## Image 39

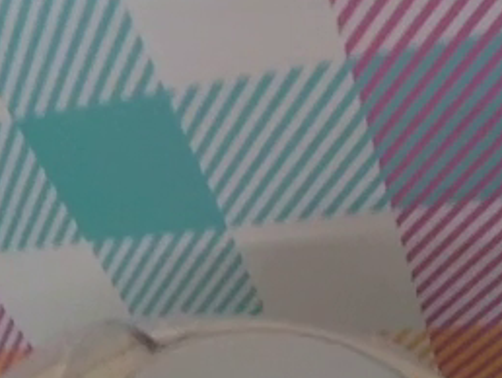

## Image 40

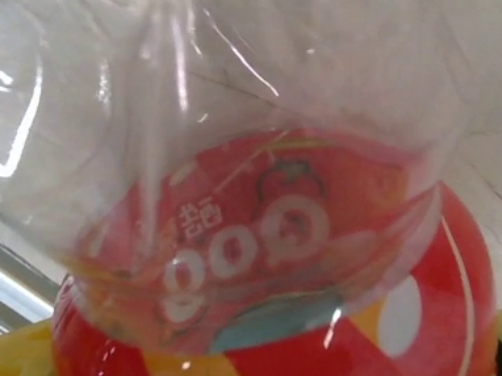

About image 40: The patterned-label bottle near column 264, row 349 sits 2.4 inches from the camera.
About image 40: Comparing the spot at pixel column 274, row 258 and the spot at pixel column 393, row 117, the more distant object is the spot at pixel column 393, row 117.
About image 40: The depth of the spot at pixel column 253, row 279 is 2.6 inches.
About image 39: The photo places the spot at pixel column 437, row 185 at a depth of 14.1 inches.
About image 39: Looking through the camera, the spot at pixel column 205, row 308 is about 17.8 inches away.
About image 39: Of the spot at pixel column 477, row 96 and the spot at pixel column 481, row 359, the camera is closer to the spot at pixel column 477, row 96.
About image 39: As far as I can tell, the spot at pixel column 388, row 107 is 13.2 inches from the camera.
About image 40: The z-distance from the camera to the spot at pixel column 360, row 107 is 3.7 inches.
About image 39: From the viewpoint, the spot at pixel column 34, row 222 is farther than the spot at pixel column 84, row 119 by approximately 2.3 inches.
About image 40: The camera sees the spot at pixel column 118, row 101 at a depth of 3.9 inches.
